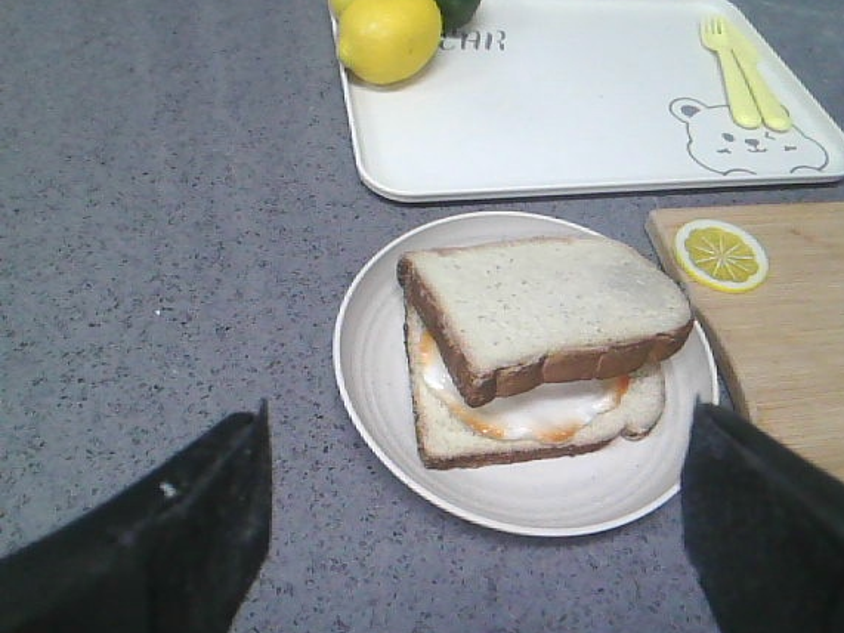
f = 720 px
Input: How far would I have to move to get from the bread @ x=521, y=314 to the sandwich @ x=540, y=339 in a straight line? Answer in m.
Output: 0.021 metres
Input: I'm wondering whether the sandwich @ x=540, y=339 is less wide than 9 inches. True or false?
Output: True
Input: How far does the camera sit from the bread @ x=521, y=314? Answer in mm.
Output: 353 millimetres
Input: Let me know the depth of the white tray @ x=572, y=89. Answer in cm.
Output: 57.9 centimetres
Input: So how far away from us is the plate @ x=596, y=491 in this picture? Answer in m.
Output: 0.351 metres
